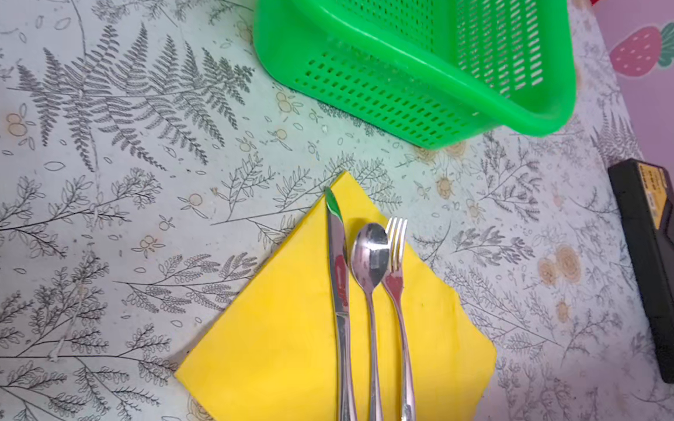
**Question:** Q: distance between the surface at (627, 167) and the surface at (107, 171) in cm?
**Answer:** ~58.5 cm

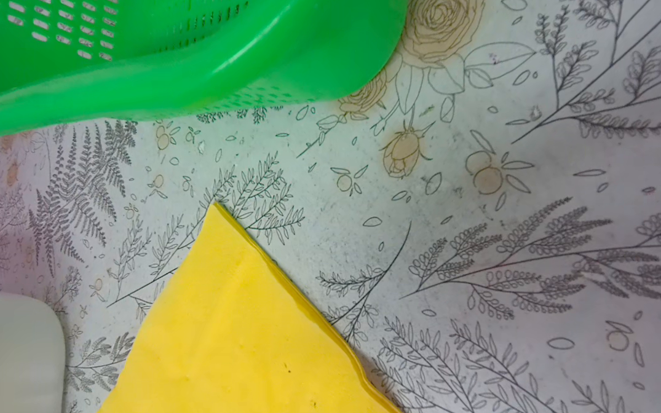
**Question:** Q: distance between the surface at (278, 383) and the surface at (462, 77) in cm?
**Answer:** ~15.4 cm

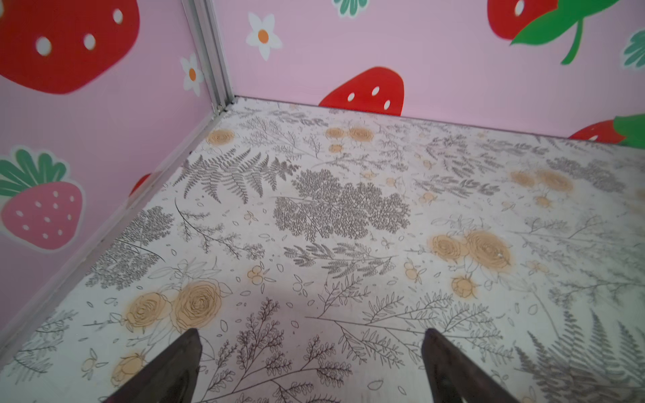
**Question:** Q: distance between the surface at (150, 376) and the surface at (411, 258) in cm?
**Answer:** ~21.1 cm

